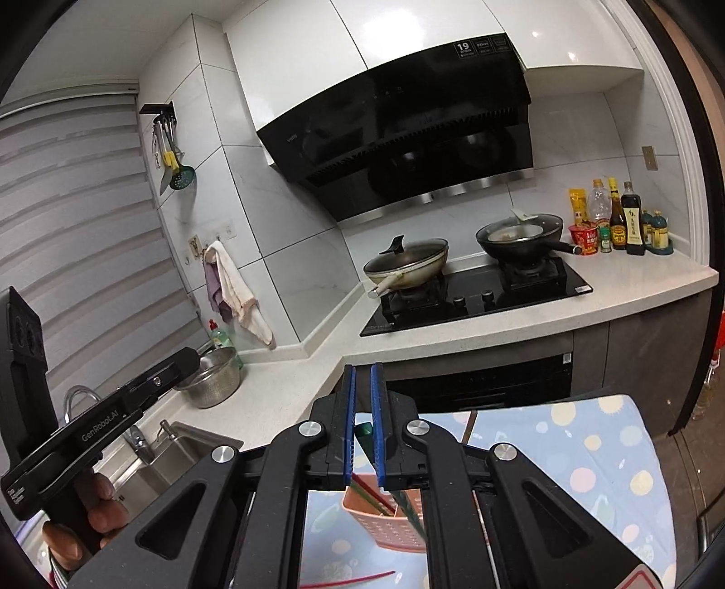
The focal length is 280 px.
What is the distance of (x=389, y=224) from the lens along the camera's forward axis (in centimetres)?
122.3

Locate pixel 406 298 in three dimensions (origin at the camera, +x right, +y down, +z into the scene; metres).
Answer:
(0.153, -0.021, 1.008)

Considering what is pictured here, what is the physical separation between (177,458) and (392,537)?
746 millimetres

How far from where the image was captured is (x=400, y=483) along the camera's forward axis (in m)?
0.063

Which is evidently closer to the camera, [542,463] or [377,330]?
[542,463]

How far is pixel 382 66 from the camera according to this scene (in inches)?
23.27

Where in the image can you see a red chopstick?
(362, 581)

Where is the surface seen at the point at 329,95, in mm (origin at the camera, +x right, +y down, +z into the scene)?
(-107, -639, 682)

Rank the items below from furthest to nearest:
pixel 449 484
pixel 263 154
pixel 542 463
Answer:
1. pixel 263 154
2. pixel 542 463
3. pixel 449 484

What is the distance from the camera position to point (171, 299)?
925mm

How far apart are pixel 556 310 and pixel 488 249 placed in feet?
1.036

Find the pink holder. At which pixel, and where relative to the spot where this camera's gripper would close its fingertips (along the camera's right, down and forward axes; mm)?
(385, 525), offset (25, 226, 128)

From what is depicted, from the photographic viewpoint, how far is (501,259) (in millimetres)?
842

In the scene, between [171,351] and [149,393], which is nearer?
[149,393]

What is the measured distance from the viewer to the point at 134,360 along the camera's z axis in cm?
73.0

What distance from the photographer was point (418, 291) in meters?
1.001

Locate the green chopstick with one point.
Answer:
[365, 431]

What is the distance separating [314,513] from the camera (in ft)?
1.300

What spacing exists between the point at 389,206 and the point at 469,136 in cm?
45.0

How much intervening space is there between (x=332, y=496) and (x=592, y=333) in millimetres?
734
